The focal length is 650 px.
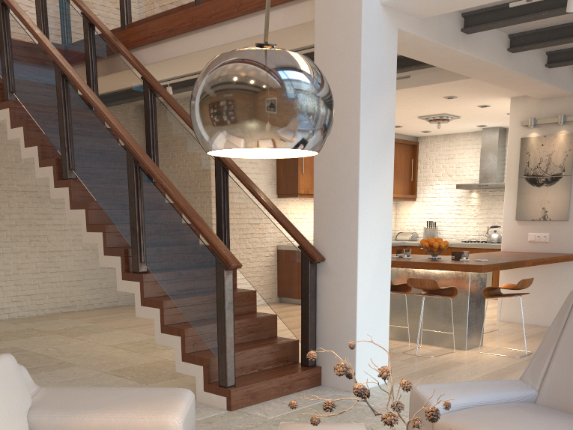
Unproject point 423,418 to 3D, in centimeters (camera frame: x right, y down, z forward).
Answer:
(67, 98, 307)

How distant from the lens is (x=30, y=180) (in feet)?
30.3

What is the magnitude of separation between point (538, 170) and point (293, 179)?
11.7 feet

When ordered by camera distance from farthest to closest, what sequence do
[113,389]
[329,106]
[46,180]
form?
[46,180]
[113,389]
[329,106]

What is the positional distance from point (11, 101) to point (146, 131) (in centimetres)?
127

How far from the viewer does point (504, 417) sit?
292 centimetres

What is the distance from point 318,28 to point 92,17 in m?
2.99

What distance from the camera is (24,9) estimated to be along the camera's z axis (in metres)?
9.32

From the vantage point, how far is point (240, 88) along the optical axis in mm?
1382

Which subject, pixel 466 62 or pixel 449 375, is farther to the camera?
pixel 466 62

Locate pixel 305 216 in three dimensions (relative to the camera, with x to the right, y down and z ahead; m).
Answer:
(0.32, 0.04, 11.03)

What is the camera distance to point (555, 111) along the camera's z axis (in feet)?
26.9

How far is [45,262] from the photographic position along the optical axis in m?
9.31

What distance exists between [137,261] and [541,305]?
5367 millimetres

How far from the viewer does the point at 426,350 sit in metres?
6.60

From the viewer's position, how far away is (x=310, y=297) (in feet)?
17.0

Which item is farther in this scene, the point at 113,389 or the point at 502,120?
the point at 502,120

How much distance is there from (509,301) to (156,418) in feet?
21.8

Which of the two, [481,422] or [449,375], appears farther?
[449,375]

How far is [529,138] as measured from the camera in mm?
8373

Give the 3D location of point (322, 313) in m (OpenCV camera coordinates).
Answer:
(0.29, 0.78, 5.20)

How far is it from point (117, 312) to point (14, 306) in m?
1.39

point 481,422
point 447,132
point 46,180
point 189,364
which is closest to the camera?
point 481,422
